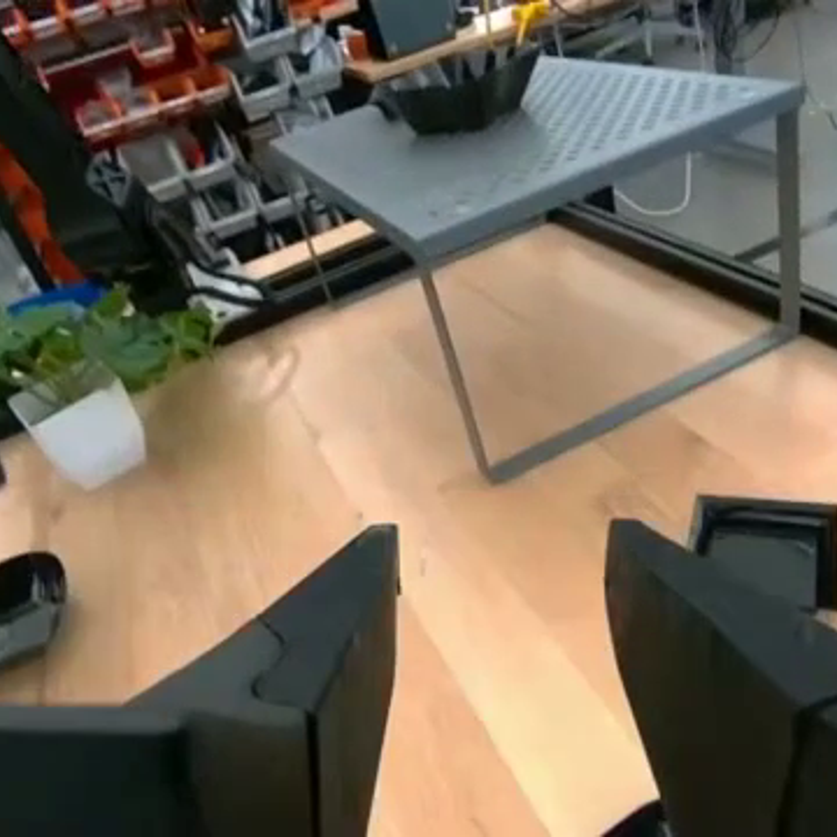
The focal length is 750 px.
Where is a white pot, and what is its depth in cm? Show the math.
Location: (89, 433)
Edge pixels: (42, 448), (131, 403)
Span in pixels = sqrt((131 - 42)**2 + (448 - 403)**2) = 100 px
True span ~ 6.4 cm
Depth = focal length * true span / span in pixels = 750 * 6.4 / 100 = 48.0 cm
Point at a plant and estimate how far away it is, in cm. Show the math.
Location: (43, 347)
Edge pixels: (74, 305), (89, 395)
Span in pixels = sqrt((89 - 74)**2 + (395 - 305)**2) = 91 px
True span ~ 6.4 cm
Depth = focal length * true span / span in pixels = 750 * 6.4 / 91 = 52.7 cm
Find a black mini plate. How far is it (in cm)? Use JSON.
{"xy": [773, 538], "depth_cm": 34.4}
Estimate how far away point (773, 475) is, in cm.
38.6
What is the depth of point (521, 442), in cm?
45.9
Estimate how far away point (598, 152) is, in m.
0.39
